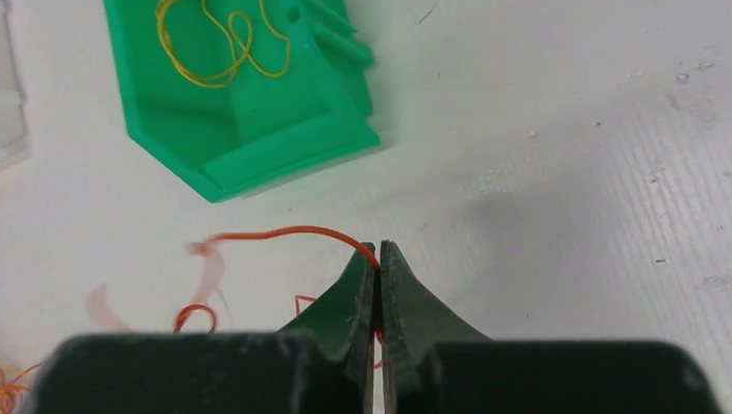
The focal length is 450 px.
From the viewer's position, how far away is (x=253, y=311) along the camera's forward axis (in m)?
0.310

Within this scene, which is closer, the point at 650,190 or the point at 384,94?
the point at 650,190

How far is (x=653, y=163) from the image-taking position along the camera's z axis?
206 millimetres

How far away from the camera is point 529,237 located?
0.758ft

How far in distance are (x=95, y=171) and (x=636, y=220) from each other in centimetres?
39.7

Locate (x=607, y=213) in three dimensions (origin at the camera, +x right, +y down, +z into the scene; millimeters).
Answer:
(118, 3, 215)

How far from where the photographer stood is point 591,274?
219 mm

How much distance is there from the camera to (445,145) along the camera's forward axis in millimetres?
249

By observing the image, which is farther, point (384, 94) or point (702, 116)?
point (384, 94)

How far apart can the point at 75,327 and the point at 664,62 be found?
1.542 ft

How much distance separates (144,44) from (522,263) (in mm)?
243

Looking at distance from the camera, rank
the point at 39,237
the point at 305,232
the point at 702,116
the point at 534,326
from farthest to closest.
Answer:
the point at 39,237 → the point at 305,232 → the point at 534,326 → the point at 702,116

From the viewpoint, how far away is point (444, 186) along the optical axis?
0.250 m

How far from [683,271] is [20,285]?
52.5cm

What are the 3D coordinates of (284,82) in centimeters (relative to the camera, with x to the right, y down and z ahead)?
(-5.4, -8.2, 29.0)

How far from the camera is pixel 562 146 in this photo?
0.222 meters

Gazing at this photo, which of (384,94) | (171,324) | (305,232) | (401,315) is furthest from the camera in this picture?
(171,324)

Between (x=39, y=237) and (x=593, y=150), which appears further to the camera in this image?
(x=39, y=237)

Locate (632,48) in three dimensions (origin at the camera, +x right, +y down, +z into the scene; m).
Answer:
(0.128, -0.077, 0.208)

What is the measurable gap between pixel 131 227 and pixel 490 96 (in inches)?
11.54

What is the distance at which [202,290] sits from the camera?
1.084 ft

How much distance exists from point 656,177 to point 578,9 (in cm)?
9.2

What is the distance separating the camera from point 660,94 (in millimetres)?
203
